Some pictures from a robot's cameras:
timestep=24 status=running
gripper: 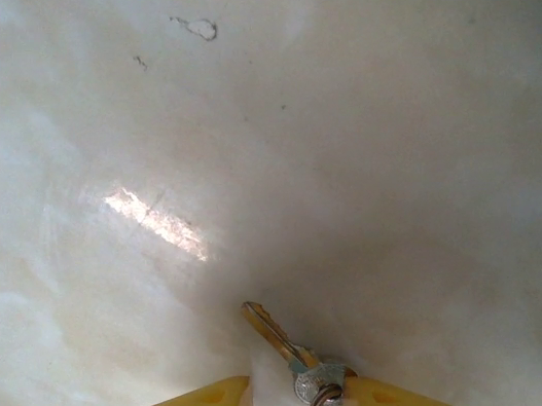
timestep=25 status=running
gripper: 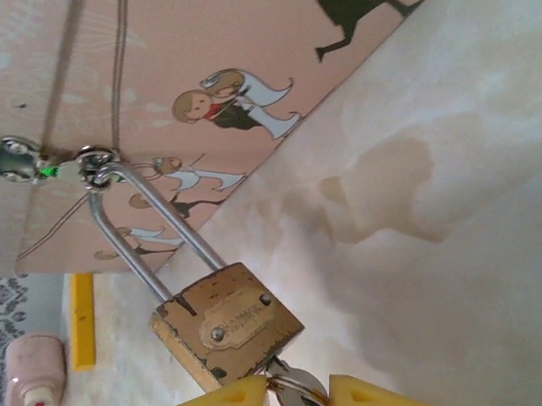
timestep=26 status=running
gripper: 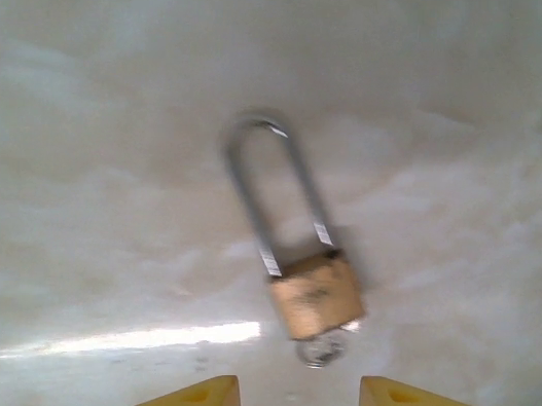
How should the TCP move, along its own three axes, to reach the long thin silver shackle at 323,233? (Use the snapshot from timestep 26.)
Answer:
0.009 m right, then 0.011 m up, then 0.067 m forward
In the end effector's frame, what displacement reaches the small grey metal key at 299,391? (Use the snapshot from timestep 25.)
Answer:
0.000 m left, then 0.002 m up, then 0.001 m back
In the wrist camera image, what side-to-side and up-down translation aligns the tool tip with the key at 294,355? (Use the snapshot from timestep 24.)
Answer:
0.001 m left, then 0.011 m up
